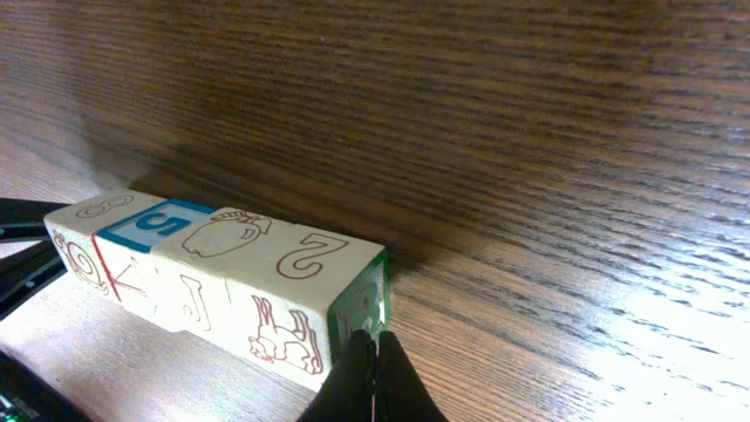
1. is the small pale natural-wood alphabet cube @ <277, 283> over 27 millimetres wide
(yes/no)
Yes.
